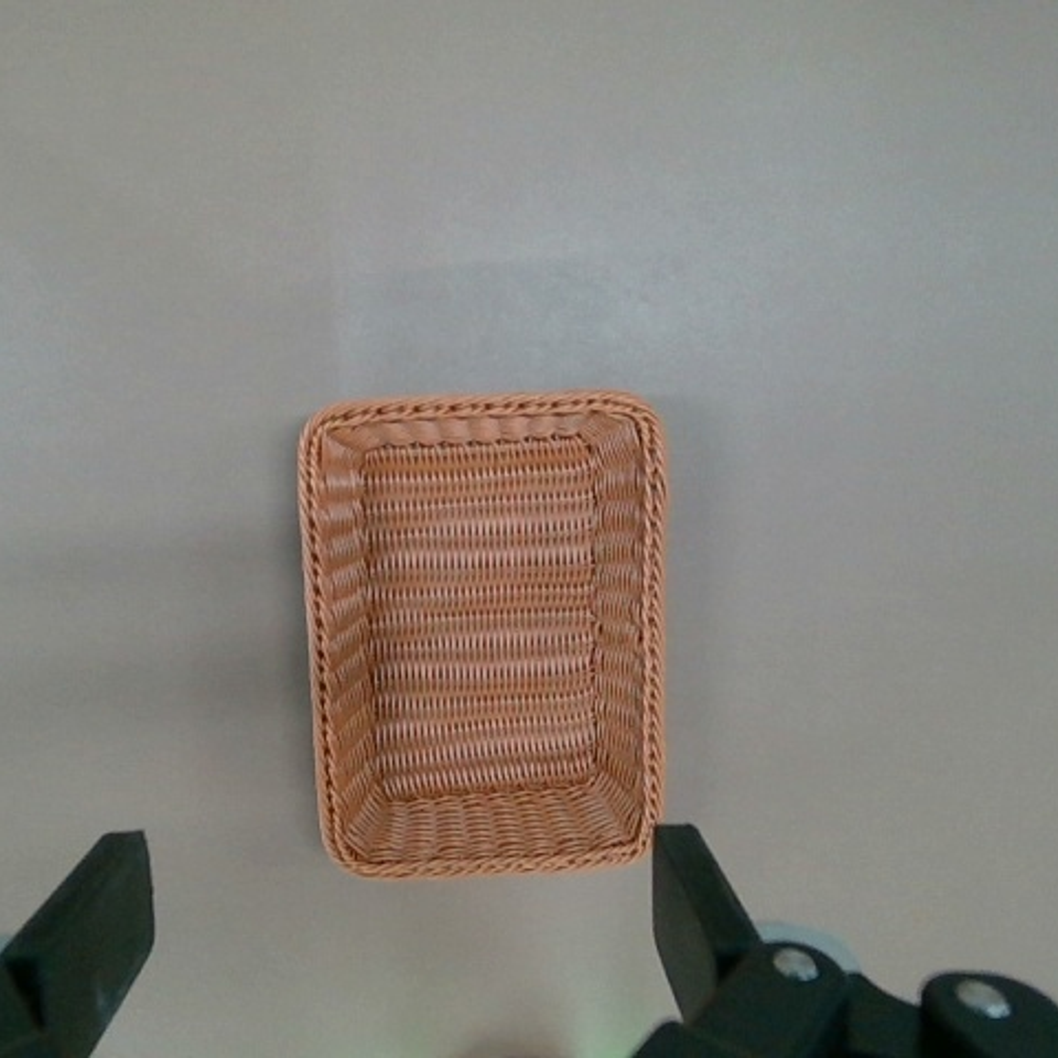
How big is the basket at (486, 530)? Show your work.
Real span ≈ 33.7 cm
Edge pixels: (479, 398), (495, 871)
Span in pixels = √((495 − 479)² + (871 − 398)²) = 473 px
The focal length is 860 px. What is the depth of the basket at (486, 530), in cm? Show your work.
Distance = focal length × real span ÷ span in pixels = 860 × 33.7 ÷ 473 = 61.3 cm
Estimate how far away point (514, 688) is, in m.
0.652
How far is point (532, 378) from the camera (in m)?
0.619
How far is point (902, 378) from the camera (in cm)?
62.0
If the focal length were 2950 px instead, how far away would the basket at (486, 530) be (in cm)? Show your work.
Distance = focal length × real span ÷ span in pixels = 2950 × 33.7 ÷ 473 = 210.2 cm
